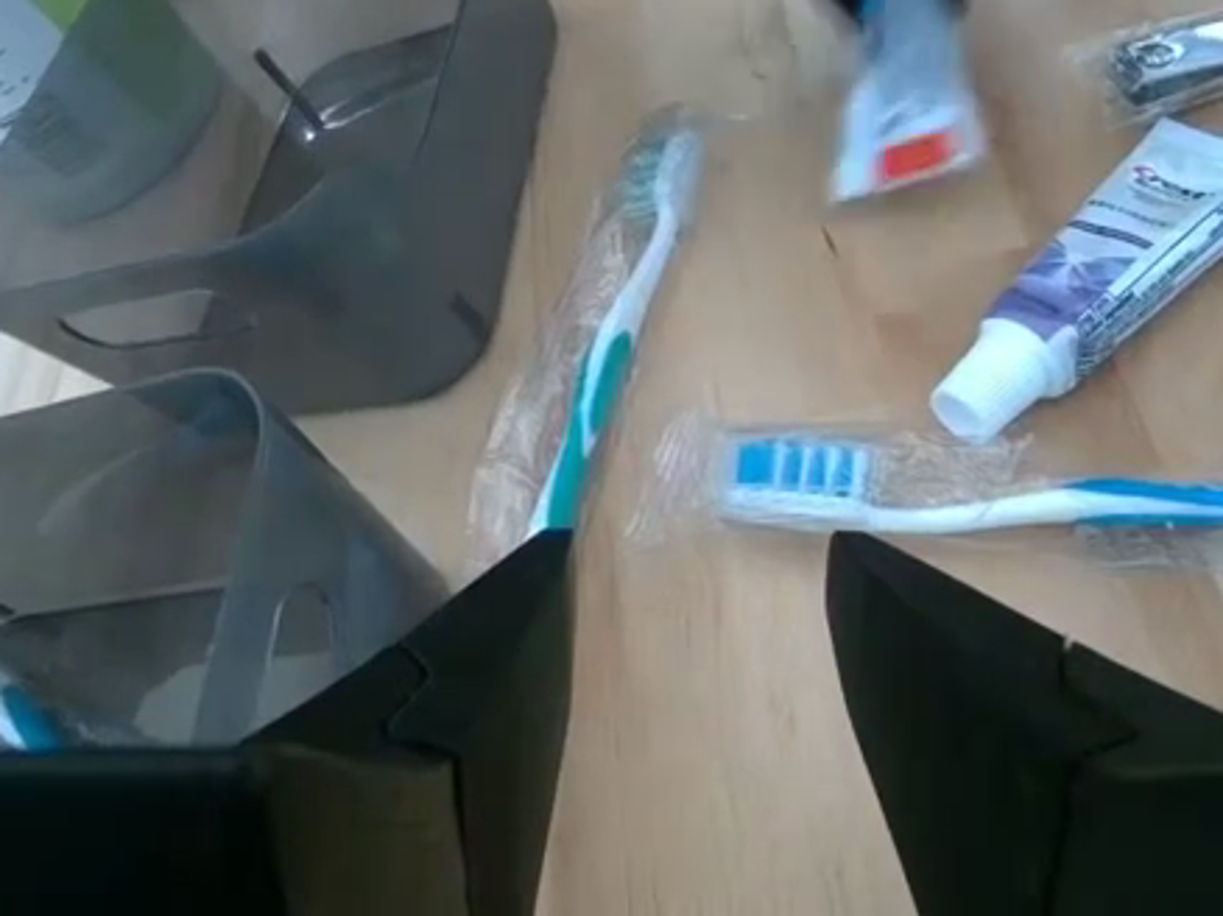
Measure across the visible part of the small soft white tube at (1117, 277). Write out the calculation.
Real span ≈ 2.7 cm
Edge pixels: (1072, 224), (1151, 317)
Apparent span = √((1151 - 1072)² + (317 - 224)²) = 122 px
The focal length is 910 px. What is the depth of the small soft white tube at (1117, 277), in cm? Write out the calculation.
Depth = focal length · real span / apparent span = 910 · 2.7 / 122 = 20.1 cm
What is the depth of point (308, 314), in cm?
22.5
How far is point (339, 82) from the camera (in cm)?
36.8
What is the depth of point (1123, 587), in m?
0.17
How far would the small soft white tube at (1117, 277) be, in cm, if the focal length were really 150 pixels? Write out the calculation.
Depth = focal length · real span / apparent span = 150 · 2.7 / 122 = 3.3 cm
